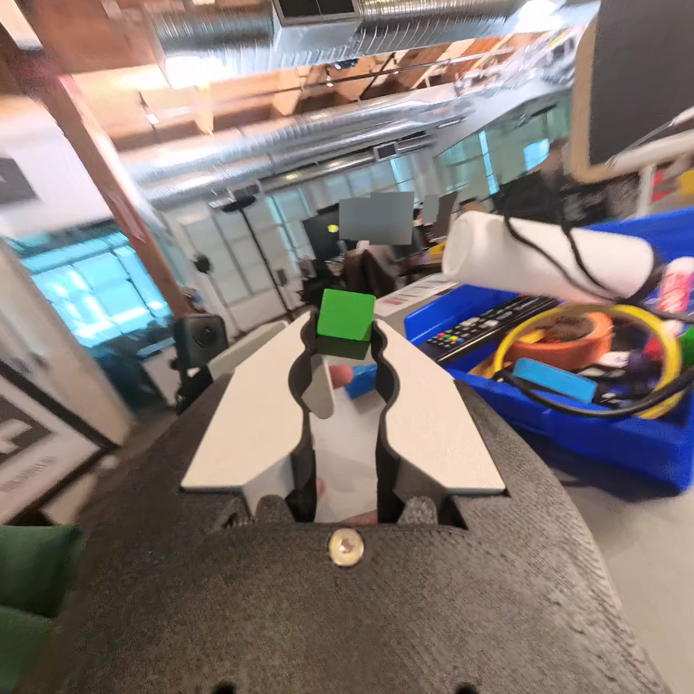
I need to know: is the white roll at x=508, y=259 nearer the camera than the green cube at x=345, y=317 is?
nope

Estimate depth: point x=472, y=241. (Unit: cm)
27.5 centimeters

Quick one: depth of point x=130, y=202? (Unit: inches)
97.4 inches

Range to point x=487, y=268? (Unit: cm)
28.6 centimeters

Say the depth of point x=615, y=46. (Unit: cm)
41.8 centimeters

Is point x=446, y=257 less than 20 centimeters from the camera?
nope

